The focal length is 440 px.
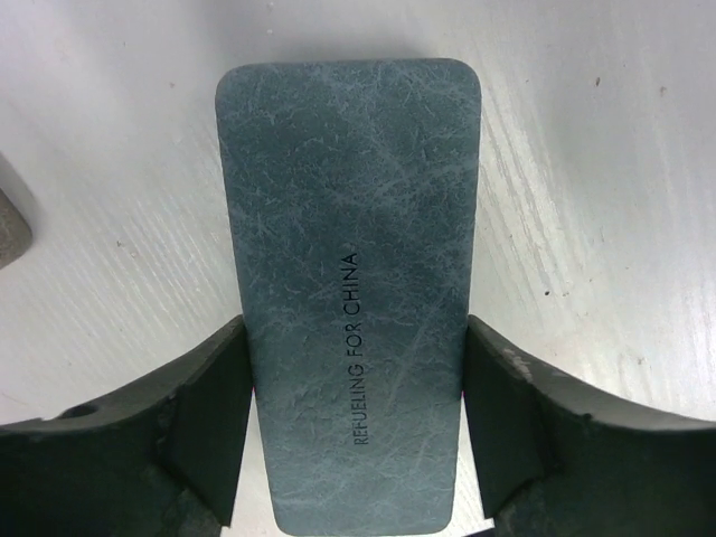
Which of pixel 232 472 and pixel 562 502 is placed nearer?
pixel 562 502

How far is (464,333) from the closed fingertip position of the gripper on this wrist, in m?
0.039

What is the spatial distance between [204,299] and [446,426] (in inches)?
3.81

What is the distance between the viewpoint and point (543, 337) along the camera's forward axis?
0.167m

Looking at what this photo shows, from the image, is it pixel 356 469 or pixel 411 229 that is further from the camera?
pixel 356 469

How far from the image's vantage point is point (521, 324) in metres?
0.164

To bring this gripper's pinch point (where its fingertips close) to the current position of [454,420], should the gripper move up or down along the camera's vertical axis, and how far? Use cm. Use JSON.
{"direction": "down", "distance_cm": 2.6}

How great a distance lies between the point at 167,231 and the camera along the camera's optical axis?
15.2 cm

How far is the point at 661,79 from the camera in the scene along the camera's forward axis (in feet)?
0.433

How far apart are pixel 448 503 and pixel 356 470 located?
0.107 feet

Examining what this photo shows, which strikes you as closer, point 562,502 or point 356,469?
point 562,502

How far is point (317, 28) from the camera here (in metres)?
0.128

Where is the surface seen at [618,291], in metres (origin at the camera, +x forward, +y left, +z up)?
(0.159, -0.093, -0.009)

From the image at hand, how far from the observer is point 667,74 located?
0.432 ft

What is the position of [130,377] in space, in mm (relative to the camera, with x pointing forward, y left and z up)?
(175, 95, -45)

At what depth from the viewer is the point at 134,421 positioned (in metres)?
0.065

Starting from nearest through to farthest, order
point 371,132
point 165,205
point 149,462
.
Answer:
point 149,462, point 371,132, point 165,205

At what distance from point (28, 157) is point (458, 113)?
0.456 feet

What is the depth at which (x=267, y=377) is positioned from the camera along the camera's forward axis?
0.406 ft

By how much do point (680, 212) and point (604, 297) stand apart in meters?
0.038

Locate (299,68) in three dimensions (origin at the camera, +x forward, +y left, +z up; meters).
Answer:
(0.098, 0.015, 0.045)

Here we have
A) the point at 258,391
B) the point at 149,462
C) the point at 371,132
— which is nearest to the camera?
the point at 149,462

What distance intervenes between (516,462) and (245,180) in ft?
0.286

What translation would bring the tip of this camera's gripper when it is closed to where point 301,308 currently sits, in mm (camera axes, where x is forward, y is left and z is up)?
(-33, 14, 8)

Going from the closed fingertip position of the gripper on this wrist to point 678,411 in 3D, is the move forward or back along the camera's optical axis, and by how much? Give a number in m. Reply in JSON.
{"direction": "forward", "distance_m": 0.031}

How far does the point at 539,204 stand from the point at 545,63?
0.144 ft

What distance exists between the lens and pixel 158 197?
5.80 inches
